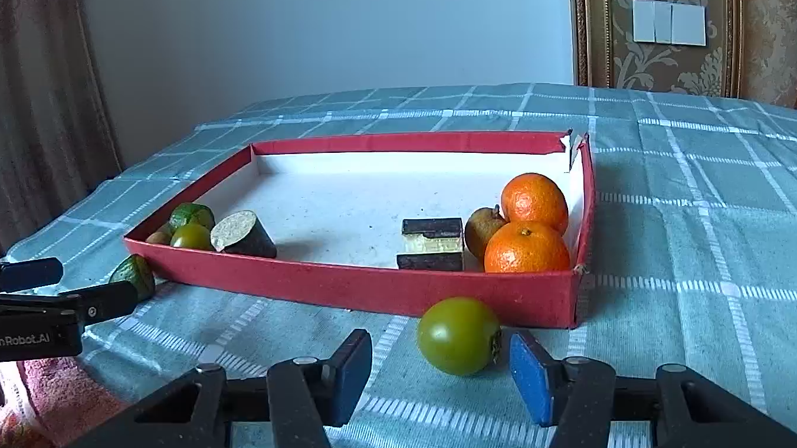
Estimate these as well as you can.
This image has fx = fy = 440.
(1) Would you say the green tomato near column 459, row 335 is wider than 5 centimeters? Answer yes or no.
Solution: No
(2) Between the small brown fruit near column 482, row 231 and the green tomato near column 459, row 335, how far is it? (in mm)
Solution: 85 millimeters
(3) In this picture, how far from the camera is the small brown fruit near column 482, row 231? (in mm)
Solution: 247 millimeters
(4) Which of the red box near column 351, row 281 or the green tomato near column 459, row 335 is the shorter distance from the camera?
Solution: The green tomato
